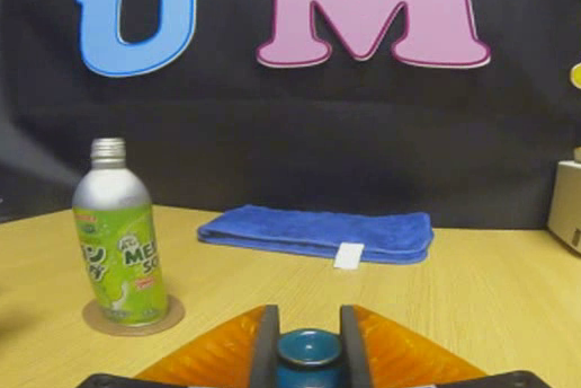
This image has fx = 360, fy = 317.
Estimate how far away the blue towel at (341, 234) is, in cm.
56.9
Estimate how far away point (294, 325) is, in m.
0.30
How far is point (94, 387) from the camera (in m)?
0.06
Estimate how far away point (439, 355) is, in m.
0.10
